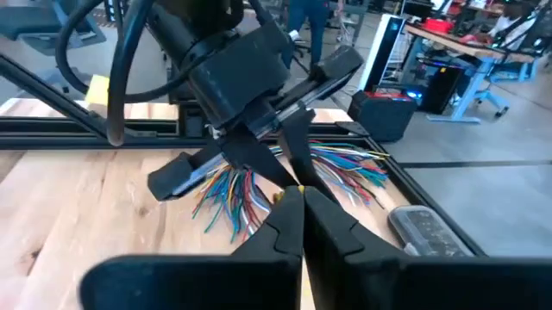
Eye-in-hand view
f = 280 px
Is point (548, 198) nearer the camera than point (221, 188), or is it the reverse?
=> Point (221, 188), by the look of it.
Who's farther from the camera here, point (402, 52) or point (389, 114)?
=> It's point (402, 52).
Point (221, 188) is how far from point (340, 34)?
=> approx 4.75 metres
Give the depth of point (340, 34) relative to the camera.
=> 4.57 metres from the camera.
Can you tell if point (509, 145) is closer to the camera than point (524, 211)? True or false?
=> False
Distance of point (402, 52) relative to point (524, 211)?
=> ~2.36 metres
